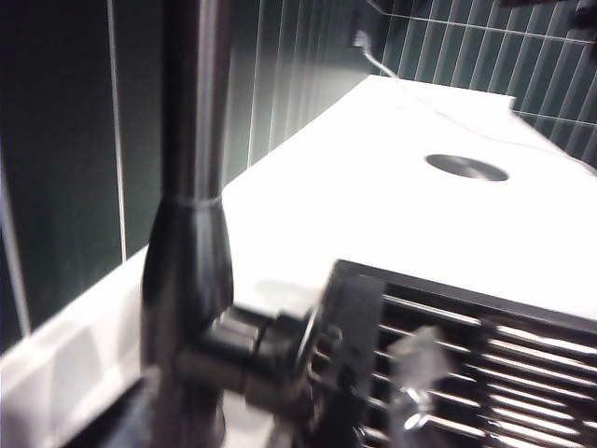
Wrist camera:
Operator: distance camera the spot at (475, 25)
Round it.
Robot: 169 cm
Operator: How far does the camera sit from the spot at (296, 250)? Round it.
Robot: 44 cm
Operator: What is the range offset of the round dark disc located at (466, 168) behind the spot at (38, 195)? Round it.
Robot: 66 cm
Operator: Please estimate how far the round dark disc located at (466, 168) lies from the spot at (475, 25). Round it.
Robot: 114 cm
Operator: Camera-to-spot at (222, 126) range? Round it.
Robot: 16 cm
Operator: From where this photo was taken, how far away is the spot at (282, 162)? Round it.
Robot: 57 cm
